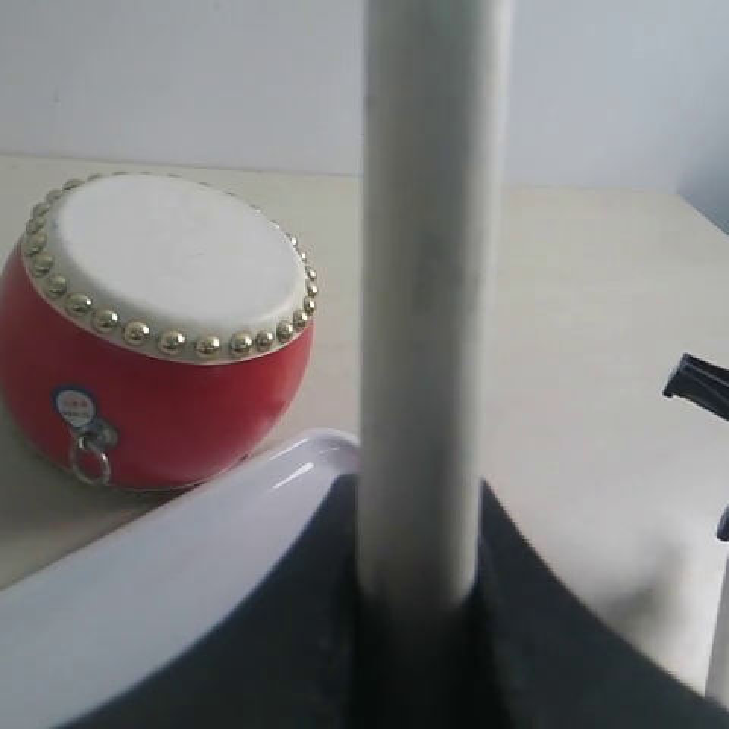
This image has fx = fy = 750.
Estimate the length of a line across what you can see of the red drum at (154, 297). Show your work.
Physical size ≈ 15.4 cm
Edge pixels: (128, 486), (172, 176)
Size in pixels = √((172 − 128)² + (486 − 176)²) = 313 px
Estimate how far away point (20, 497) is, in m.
0.342
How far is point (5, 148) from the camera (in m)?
0.535
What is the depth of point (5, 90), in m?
0.506
